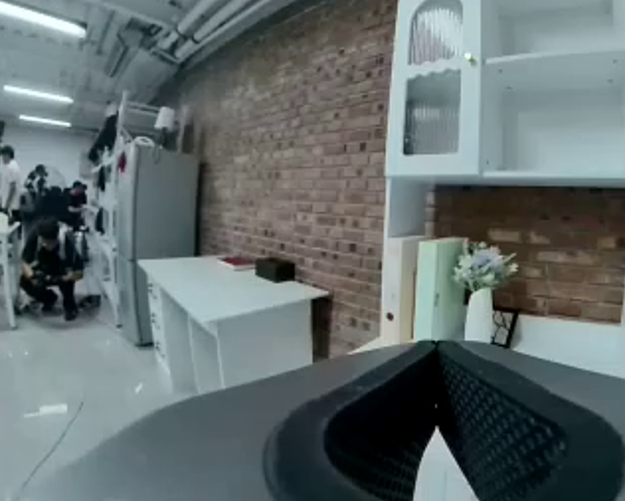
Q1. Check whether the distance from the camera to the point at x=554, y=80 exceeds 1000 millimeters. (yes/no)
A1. No

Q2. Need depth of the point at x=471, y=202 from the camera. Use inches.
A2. Roughly 37.3 inches

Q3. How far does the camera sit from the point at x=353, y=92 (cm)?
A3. Roughly 133.1 centimeters

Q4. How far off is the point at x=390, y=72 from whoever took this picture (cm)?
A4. Roughly 116.1 centimeters

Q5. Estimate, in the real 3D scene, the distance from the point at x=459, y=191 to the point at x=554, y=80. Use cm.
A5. Roughly 51.4 centimeters

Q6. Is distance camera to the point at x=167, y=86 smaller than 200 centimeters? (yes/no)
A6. No

